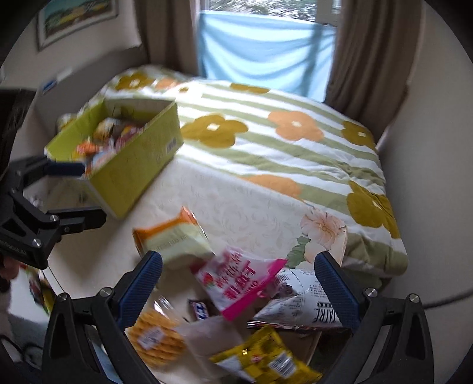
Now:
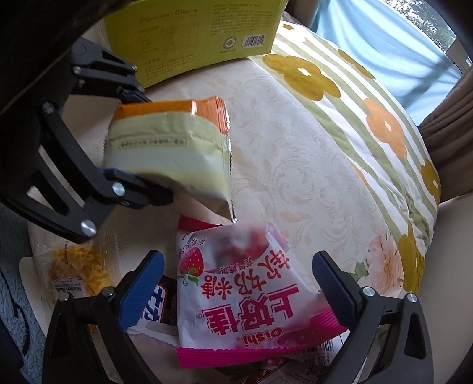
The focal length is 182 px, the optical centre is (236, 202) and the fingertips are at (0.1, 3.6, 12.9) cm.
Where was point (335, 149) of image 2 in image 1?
[250, 187]
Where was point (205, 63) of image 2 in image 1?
[152, 176]
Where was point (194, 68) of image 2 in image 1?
[148, 182]
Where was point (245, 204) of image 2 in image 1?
[217, 244]
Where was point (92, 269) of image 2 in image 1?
[161, 319]
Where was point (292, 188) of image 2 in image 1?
[235, 224]
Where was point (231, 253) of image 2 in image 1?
[220, 266]
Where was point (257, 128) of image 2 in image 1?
[201, 204]
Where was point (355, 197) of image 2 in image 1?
[275, 206]
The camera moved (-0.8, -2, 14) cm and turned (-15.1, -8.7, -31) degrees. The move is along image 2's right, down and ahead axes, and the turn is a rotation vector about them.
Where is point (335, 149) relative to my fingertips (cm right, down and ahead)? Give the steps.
In image 1: (250, 187)
Lens distortion: too large to triangulate
Depth ~ 19.1 cm
Right of the camera ~ 12.0 cm
Down from the camera ~ -6.3 cm
Offset = (right, down, depth) - fingertips = (12.0, -6.3, 19.1) - (0.1, 3.6, 12.9) = (11.9, -9.9, 6.2) cm
Between the fingers? no
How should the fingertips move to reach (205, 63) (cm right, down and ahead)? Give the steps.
In image 1: (152, 176)
Lens distortion: too large to triangulate
Depth ~ 19.0 cm
Right of the camera ~ -4.2 cm
Down from the camera ~ -18.7 cm
Offset = (right, down, depth) - fingertips = (-4.2, -18.7, 19.0) - (0.1, 3.6, 12.9) = (-4.3, -22.3, 6.1) cm
Between the fingers? no
